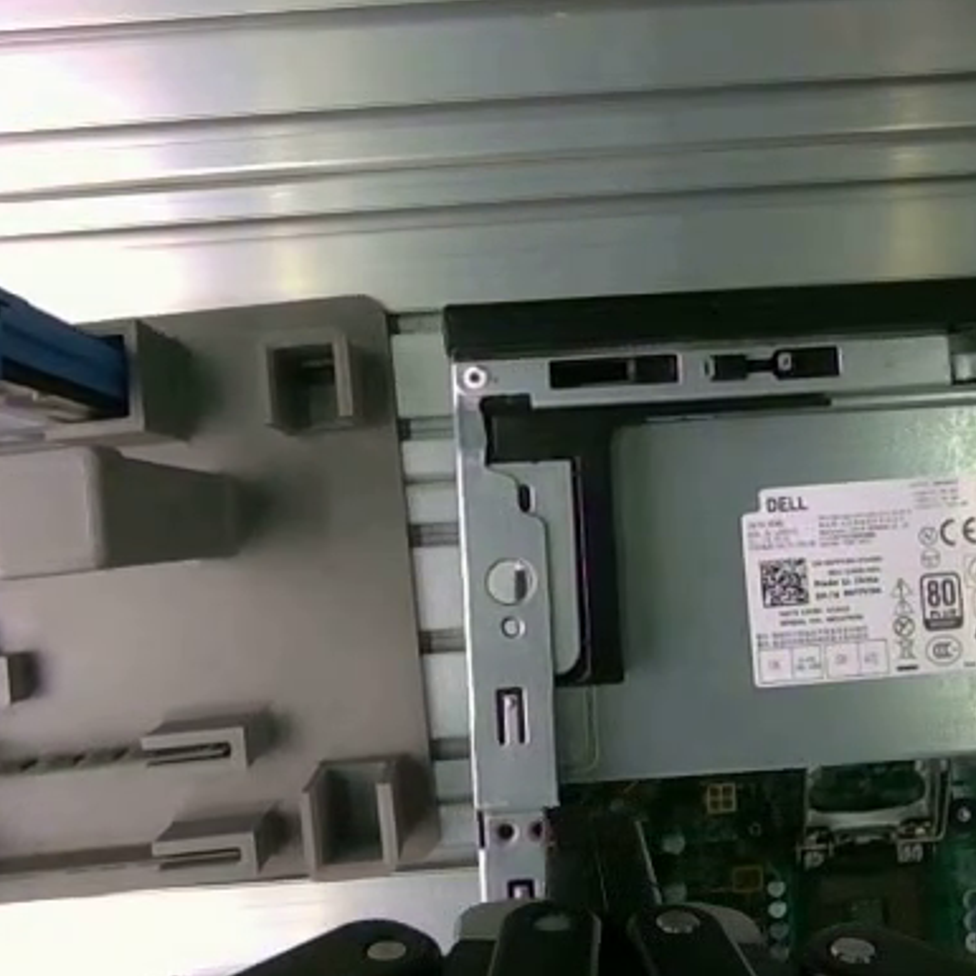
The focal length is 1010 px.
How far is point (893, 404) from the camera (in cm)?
21.6
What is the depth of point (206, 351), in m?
0.369
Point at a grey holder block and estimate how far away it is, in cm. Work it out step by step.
Pixel: (67, 508)
Opposite edges: (105, 449), (117, 567)
Size in pixels = sqrt((117 - 105)**2 + (567 - 449)**2) = 119 px
Physical size ~ 2.8 cm
Distance from the camera = focal length * physical size / size in pixels = 1010 * 2.8 / 119 = 23.8 cm
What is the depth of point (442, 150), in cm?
38.0
